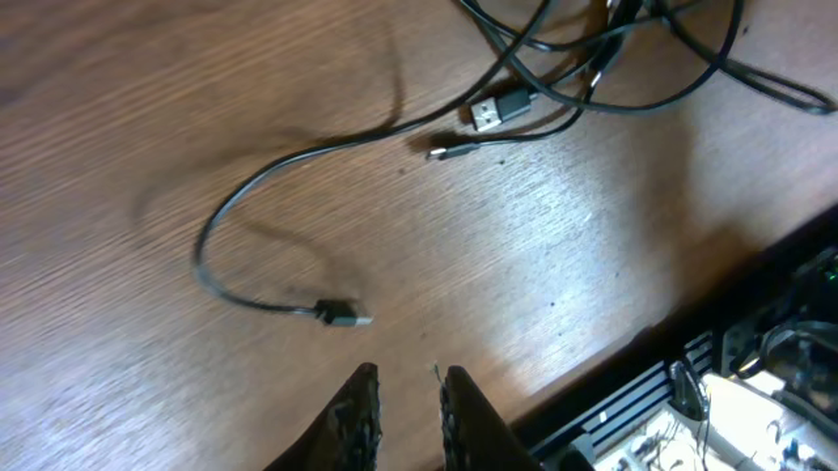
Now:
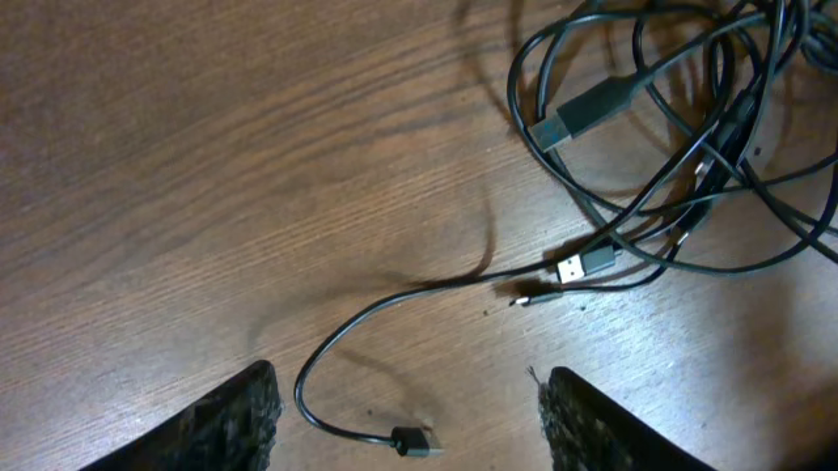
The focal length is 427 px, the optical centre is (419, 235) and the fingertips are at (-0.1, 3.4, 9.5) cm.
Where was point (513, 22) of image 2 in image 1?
out of view
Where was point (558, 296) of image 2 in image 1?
[475, 147]
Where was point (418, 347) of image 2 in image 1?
[334, 214]
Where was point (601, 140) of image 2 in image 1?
out of view
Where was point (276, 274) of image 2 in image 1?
[152, 135]
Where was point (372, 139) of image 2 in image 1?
out of view
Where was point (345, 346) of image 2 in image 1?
[251, 217]
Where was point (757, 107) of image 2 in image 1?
out of view
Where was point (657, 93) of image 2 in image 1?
out of view
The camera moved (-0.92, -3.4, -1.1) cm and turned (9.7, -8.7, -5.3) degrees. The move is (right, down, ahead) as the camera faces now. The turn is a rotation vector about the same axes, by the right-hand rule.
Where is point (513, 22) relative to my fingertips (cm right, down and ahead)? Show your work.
Same point in image 1: out of view, so can't triangulate
Estimated depth ≈ 17.4 cm
Right of the camera = (x - centre x) · depth / focal length = (513 - 419) · 17.4 / 427 = 3.8 cm
Down from the camera = (y - centre y) · depth / focal length = (22 - 235) · 17.4 / 427 = -8.7 cm
From the fingertips = (right, down, depth) - fingertips = (3.8, -8.7, 17.4) - (-0.1, 3.4, 9.5) = (3.9, -12.1, 7.9) cm
Is that point where the fingertips would close? no
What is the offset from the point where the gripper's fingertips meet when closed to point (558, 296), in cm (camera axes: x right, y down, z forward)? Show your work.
Same point in image 1: (475, 147)
Lens distortion: small
Corrected for the turn = (475, 147) rotated by (-9.7, 8.7, 5.3) degrees = (546, 227)
Shift in y = 227 - 296 = -69 px
Pixels from centre = 227 - 235 = -8 px
Depth = (focal length · move down - pixels from centre · move ahead) / shift = (427 · (-3.4) - (-8) · (-1.1)) / (-69) = (-1451.8 - 8.8) / (-69) = -1460.6 / (-69) = 21.2 cm
Right of the camera = (x - centre x) · depth / focal length = (558 - 419) · 21.2 / 427 = 6.9 cm
Down from the camera = (y - centre y) · depth / focal length = (296 - 235) · 21.2 / 427 = 3.0 cm
From the fingertips = (right, down, depth) - fingertips = (6.9, 3.0, 21.2) - (-0.1, 3.4, 9.5) = (7.0, -0.4, 11.7) cm
Is that point where the fingertips would close? no
